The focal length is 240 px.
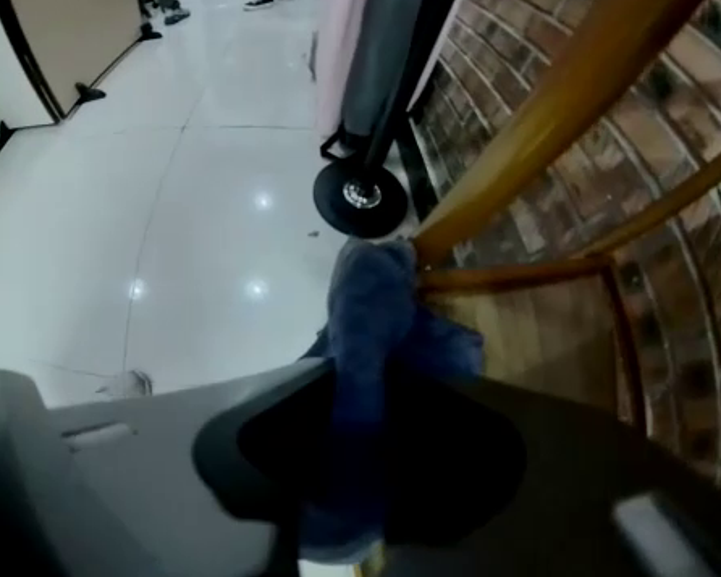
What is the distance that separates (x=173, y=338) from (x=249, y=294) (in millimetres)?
205

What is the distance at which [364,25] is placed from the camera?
0.25 meters

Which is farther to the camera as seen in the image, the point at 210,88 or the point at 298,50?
the point at 298,50

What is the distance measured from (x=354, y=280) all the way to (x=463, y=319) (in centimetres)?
8.7

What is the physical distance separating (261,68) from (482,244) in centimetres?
122.7

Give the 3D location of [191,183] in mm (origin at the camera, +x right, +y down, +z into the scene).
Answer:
(-500, -293, 588)

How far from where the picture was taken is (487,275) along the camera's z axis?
159 millimetres

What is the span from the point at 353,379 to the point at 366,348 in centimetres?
1.4

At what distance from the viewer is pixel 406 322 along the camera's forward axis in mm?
113

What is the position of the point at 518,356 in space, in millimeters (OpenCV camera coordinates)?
(114, 53, 161)

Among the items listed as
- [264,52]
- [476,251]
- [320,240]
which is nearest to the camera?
[476,251]

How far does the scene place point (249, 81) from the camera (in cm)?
77.1

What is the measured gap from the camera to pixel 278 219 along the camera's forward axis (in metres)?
0.63

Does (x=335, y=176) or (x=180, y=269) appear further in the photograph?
(x=335, y=176)

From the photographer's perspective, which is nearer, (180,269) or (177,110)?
(180,269)

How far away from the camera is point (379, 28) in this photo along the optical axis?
0.25 meters

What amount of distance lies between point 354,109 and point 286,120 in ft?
1.69

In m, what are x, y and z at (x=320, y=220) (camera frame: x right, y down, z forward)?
(-0.112, -0.188, 0.657)

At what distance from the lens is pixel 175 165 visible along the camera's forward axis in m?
0.59

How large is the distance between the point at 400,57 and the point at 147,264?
0.72 m

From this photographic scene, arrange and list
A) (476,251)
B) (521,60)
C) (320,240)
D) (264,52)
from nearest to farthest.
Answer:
(521,60)
(476,251)
(320,240)
(264,52)

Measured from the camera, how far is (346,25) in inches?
9.85

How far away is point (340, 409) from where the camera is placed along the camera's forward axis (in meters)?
0.10
